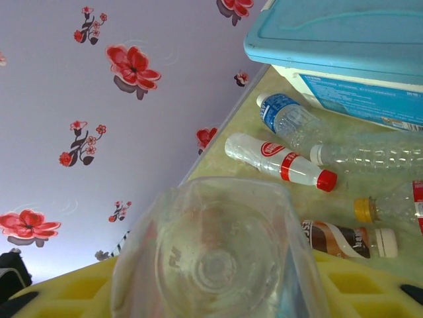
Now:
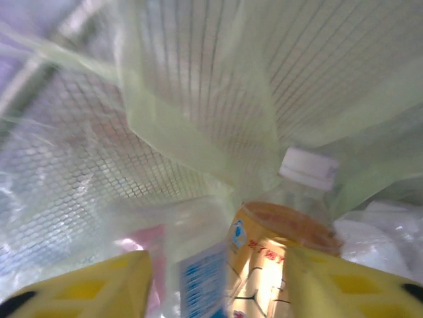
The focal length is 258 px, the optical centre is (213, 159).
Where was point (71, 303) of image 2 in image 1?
on the gripper
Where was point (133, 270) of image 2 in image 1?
on the gripper
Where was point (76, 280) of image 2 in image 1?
on the gripper
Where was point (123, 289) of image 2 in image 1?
on the gripper
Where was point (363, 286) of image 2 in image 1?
on the gripper
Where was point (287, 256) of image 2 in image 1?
on the gripper
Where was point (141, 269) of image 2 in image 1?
on the gripper
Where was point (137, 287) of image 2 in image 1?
on the gripper
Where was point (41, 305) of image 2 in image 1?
on the gripper
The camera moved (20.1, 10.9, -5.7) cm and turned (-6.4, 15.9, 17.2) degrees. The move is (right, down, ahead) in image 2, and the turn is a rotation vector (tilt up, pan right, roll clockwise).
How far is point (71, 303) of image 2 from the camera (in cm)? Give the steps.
In image 1: it moves with the camera, so can't triangulate
Depth ≈ 5.9 cm
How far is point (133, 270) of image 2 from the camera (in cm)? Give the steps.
In image 1: it moves with the camera, so can't triangulate
Depth ≈ 7.5 cm
